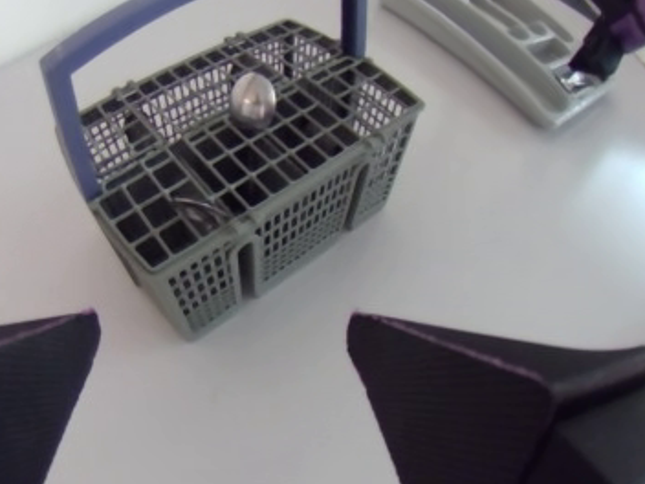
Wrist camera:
1. Can you tell me which is farther away, the spot at (259, 470) or the spot at (61, 184)?
spot at (61, 184)
2. need distance the spot at (279, 451) to the spot at (259, 470)
[centimetres] Number only.
2.2
3. Depth reading at the spot at (546, 77), in centimetres? Number only.
49.3
4. Compute the norm of the vector from the spot at (61, 184) to the spot at (358, 259). [centimetres] Number only.
31.3
5. At what distance from the camera does the spot at (358, 259) appear, in centimetres? Number only.
36.8
6. Estimate the real-world distance between the spot at (407, 382) and the spot at (546, 77). [centimetres] Number only.
56.9
7. With the spot at (407, 382) as zero, what's the depth of the spot at (279, 451), in centimetres? Number only.
19.3
